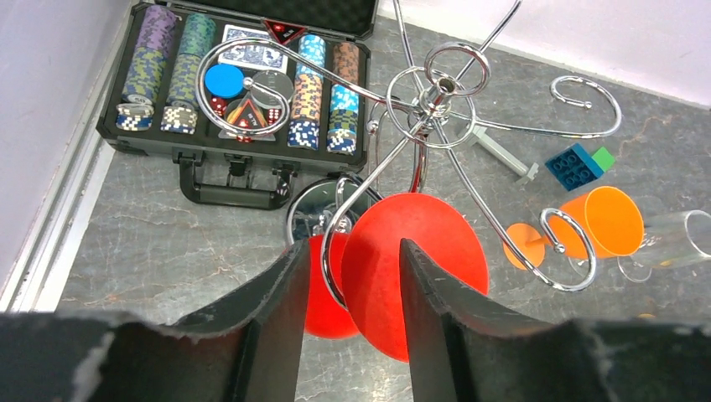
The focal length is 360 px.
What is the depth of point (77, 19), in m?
0.47
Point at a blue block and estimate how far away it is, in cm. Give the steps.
Location: (573, 167)
Endpoints: (561, 152), (587, 183)
Size in pixels = sqrt((587 - 561)**2 + (183 - 152)**2) = 40 px
Physical size ~ 6.5 cm
Distance = focal length * physical size / size in pixels = 360 * 6.5 / 40 = 58.5 cm
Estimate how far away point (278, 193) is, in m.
0.48
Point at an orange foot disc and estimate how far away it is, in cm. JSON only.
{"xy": [413, 217], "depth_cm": 16.9}
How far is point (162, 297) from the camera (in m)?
0.43
